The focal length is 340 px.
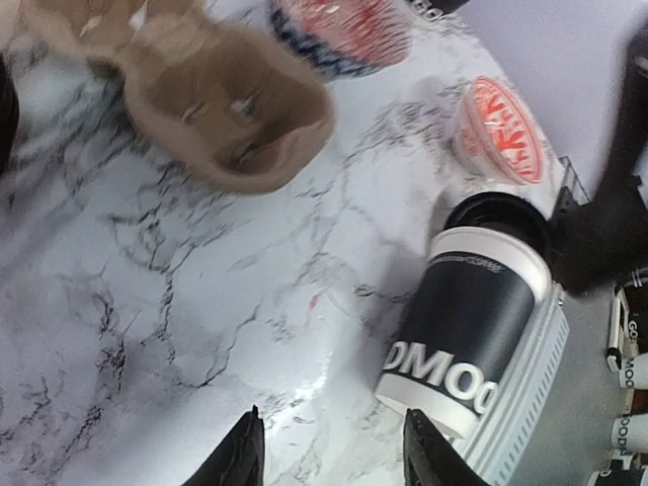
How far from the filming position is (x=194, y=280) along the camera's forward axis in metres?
0.168

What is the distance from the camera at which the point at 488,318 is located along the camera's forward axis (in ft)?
0.559

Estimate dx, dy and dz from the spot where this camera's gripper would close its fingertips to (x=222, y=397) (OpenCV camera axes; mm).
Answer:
(-57, 23, 66)

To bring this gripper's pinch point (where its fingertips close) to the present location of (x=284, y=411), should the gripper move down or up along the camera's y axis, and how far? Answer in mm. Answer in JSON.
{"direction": "down", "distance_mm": 36}

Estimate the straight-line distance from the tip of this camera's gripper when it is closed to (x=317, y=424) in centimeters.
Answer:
9.9

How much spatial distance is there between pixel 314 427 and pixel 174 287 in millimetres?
110

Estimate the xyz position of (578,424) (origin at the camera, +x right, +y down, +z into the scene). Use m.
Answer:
(0.344, 0.242, 0.345)

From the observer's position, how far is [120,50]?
0.134 metres

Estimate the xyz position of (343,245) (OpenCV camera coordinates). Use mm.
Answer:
(8, -3, 219)

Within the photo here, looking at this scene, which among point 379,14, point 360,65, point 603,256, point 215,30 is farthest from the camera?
point 379,14

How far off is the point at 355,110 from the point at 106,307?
223 millimetres

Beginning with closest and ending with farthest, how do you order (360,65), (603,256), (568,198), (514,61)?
(603,256) < (360,65) < (568,198) < (514,61)

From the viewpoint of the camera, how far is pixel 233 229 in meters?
0.185

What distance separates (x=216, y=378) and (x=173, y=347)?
27 millimetres

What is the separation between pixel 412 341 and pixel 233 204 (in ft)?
0.421

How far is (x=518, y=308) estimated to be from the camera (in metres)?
0.174

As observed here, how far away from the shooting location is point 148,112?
0.432ft

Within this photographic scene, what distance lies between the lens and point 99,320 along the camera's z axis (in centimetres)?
13.8

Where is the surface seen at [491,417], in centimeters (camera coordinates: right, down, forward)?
(14.3, 14.9, 25.7)

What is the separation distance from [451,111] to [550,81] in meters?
0.339

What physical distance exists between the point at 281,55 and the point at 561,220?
0.430 meters

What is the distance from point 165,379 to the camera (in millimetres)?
147

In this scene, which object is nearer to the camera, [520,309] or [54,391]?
[54,391]

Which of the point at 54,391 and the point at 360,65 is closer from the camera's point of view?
the point at 54,391

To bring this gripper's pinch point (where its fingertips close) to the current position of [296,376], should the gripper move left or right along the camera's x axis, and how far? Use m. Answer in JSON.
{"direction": "left", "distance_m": 0.020}

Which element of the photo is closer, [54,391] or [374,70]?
[54,391]

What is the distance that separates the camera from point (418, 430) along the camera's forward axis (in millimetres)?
78
